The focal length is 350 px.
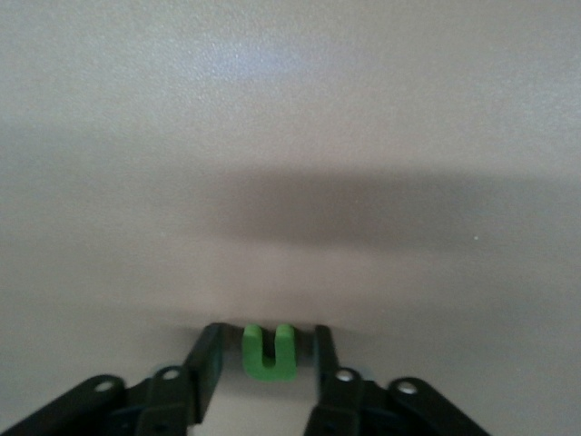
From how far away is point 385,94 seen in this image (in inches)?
5.17

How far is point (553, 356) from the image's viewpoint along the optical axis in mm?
154

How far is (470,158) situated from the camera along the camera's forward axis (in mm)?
136

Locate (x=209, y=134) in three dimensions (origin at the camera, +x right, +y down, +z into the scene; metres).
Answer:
(-0.033, -0.033, 0.137)

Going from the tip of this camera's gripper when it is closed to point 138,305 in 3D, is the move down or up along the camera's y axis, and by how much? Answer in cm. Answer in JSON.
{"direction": "up", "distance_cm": 2.1}

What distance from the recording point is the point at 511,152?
0.441 feet

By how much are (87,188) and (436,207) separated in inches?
5.62

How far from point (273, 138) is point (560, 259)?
0.13 meters

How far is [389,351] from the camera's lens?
0.16 metres

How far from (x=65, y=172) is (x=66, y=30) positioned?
5.4cm

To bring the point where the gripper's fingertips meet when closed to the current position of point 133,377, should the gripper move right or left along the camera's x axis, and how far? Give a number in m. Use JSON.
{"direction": "left", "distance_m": 0.065}

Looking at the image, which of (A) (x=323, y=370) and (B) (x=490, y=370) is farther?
(B) (x=490, y=370)

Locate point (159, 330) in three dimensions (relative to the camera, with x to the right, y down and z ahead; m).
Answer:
(-0.061, 0.050, 0.159)

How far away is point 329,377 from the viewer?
116 mm

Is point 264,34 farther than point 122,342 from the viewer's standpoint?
No

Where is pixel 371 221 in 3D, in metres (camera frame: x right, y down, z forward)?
(0.032, 0.001, 0.143)

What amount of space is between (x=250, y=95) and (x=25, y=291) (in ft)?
0.44

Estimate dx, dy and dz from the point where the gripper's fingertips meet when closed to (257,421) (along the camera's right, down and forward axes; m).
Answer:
(-0.006, 0.038, 0.005)

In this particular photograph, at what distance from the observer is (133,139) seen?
13.9cm

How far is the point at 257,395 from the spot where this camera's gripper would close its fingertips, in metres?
0.02

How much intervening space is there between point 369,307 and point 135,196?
0.359 ft

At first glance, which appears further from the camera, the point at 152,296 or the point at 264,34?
the point at 152,296

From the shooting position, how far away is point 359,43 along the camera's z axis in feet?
0.42

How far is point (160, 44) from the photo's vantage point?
0.13 metres

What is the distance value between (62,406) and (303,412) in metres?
0.10
